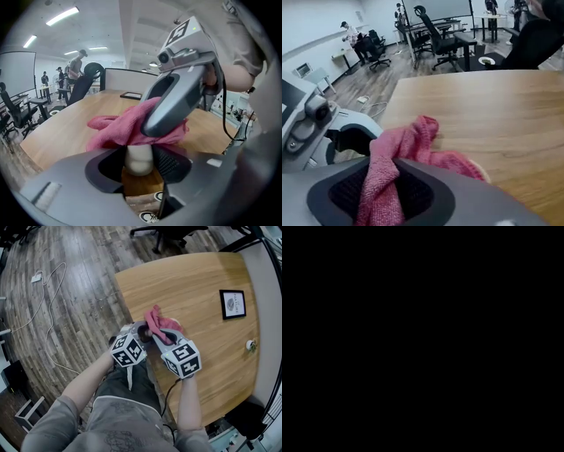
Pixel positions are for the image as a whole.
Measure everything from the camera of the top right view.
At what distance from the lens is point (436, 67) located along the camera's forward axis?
7.345 ft

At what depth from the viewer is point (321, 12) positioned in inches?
67.84

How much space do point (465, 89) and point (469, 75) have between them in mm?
69

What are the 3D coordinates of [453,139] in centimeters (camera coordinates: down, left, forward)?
(4.2, -5.1, 18.5)

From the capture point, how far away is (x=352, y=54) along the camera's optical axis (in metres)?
3.537

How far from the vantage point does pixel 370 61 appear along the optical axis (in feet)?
8.281

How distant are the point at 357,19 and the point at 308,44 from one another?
10.263 feet

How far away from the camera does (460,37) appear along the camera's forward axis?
0.761m

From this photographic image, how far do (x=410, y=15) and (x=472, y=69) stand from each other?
1.753m

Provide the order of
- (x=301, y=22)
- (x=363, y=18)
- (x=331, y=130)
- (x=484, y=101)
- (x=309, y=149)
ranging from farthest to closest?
(x=363, y=18) → (x=301, y=22) → (x=484, y=101) → (x=331, y=130) → (x=309, y=149)

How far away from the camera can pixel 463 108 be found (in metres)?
0.229

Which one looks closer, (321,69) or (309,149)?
(309,149)

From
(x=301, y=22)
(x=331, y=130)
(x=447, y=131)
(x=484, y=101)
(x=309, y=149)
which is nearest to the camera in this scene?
(x=309, y=149)

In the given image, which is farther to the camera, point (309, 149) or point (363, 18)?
point (363, 18)

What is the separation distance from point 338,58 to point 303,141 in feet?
14.134

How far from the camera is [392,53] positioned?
12.296ft

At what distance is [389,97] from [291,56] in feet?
9.260

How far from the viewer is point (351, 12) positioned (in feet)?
10.152

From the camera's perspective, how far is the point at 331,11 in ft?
6.869

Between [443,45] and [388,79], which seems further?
[388,79]

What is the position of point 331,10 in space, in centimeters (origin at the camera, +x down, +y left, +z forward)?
(-374.6, 291.2, 208.1)

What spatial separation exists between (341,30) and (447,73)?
4.216m

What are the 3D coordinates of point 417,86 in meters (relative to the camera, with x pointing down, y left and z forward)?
(-0.071, 0.014, 0.304)
